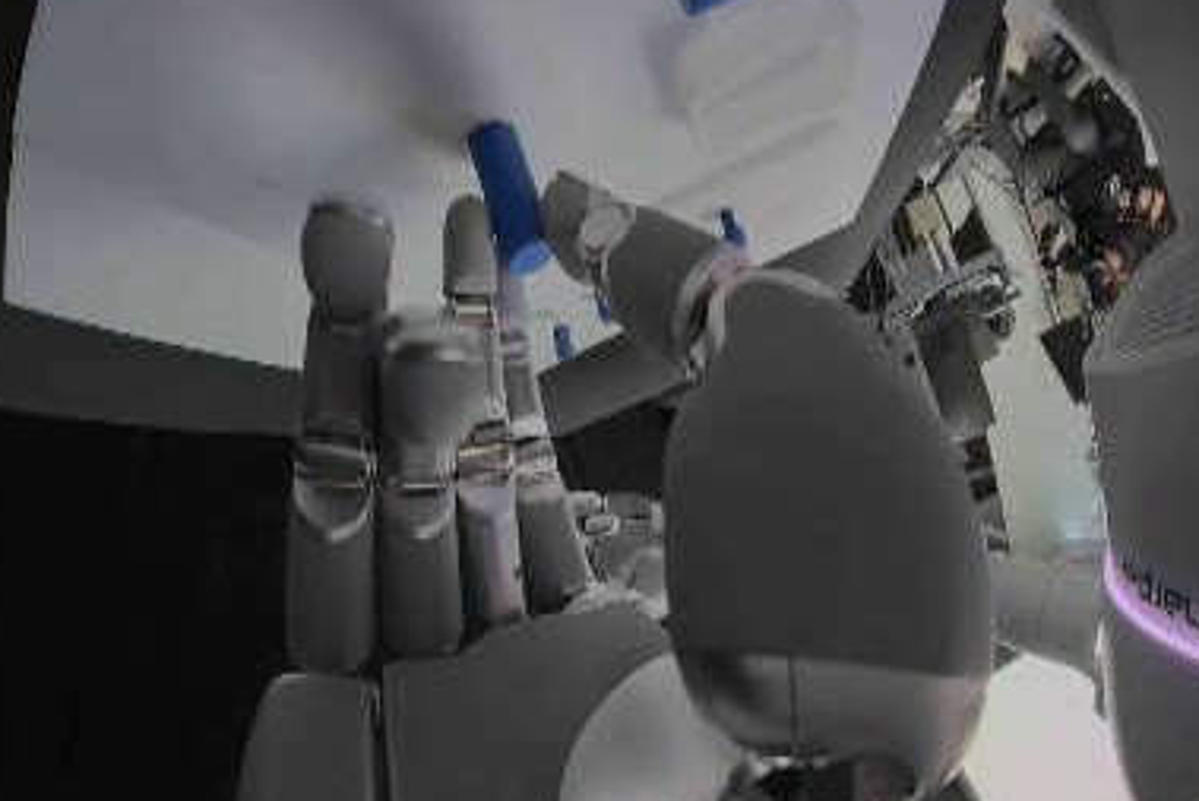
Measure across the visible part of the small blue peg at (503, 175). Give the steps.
Real size ≈ 4.6 cm
Endpoints: (489, 121), (531, 274)
Size in pixels = √((531 - 489)² + (274 - 121)²) = 159 px
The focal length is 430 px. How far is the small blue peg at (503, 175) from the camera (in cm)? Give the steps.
Depth = focal length × real size / size in pixels = 430 × 4.6 / 159 = 12.4 cm
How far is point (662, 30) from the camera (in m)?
0.126
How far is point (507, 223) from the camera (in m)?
0.120
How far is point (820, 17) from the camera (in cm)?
13.1
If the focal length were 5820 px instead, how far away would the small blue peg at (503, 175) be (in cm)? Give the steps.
Depth = focal length × real size / size in pixels = 5820 × 4.6 / 159 = 168.4 cm
